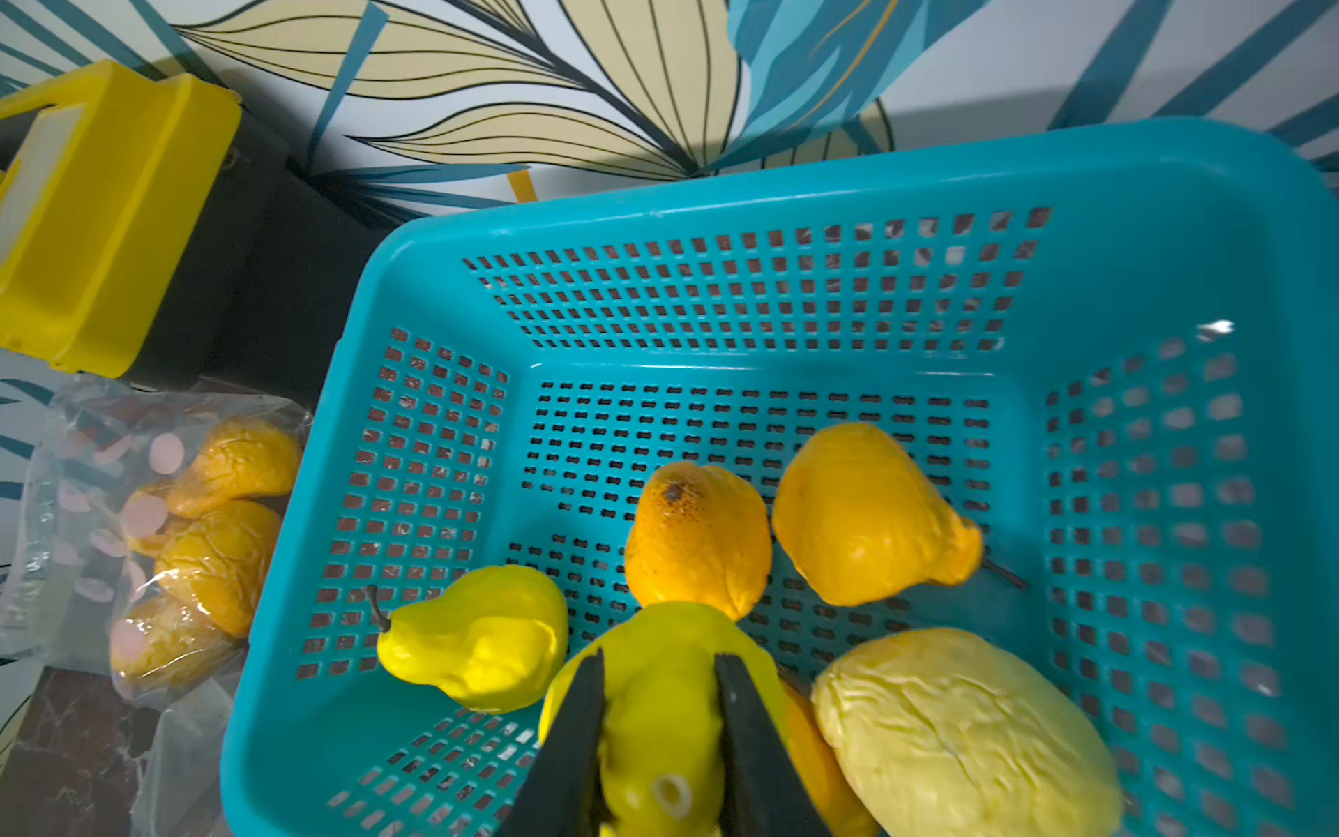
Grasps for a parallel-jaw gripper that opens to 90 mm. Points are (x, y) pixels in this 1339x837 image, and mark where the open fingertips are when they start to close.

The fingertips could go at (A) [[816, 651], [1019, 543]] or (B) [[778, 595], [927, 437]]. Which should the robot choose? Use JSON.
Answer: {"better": "B", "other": "slips"}

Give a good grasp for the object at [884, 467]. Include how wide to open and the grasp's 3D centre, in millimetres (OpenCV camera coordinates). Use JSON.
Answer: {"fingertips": [[792, 601], [936, 453]], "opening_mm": 83, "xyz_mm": [87, 46, 199]}

